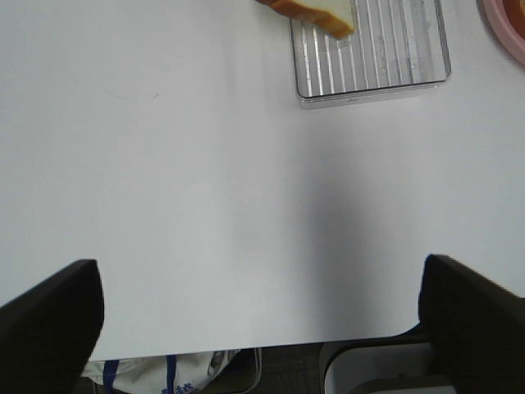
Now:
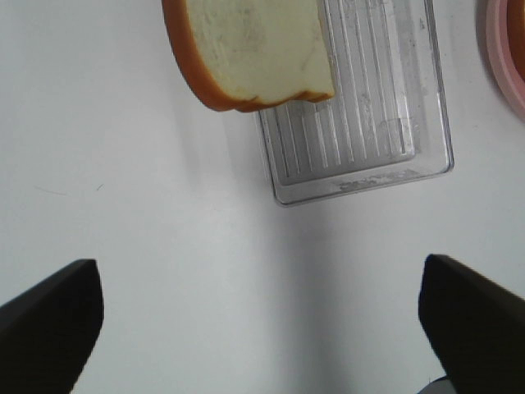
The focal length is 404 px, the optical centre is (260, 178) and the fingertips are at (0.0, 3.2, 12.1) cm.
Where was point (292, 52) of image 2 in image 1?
out of view
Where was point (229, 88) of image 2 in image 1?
out of view
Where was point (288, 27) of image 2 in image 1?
out of view
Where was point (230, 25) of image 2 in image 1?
out of view
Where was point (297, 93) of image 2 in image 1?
[323, 11]
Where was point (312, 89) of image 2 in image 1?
[334, 14]
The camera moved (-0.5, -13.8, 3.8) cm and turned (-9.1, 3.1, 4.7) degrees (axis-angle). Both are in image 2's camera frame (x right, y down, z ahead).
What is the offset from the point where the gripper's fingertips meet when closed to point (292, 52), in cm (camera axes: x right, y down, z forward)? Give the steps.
Same point in image 1: out of view, so can't triangulate
Estimated depth ≈ 27.7 cm
Right of the camera = (x - centre x) * depth / focal length = (292 - 260) * 27.7 / 404 = 2.2 cm
Down from the camera = (y - centre y) * depth / focal length = (52 - 178) * 27.7 / 404 = -8.6 cm
Offset = (right, down, depth) - fingertips = (2.2, -8.6, 27.7) - (0.0, 3.2, 12.1) = (2.2, -11.8, 15.6) cm
If I closed now, would that point be between the fingertips? no
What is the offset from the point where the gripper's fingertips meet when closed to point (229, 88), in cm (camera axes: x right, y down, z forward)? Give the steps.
Same point in image 1: out of view, so can't triangulate
Estimated depth ≈ 23.6 cm
Right of the camera = (x - centre x) * depth / focal length = (229 - 260) * 23.6 / 404 = -1.8 cm
Down from the camera = (y - centre y) * depth / focal length = (88 - 178) * 23.6 / 404 = -5.3 cm
Offset = (right, down, depth) - fingertips = (-1.8, -5.3, 23.6) - (0.0, 3.2, 12.1) = (-1.8, -8.5, 11.5) cm
If I closed now, would that point be between the fingertips? no
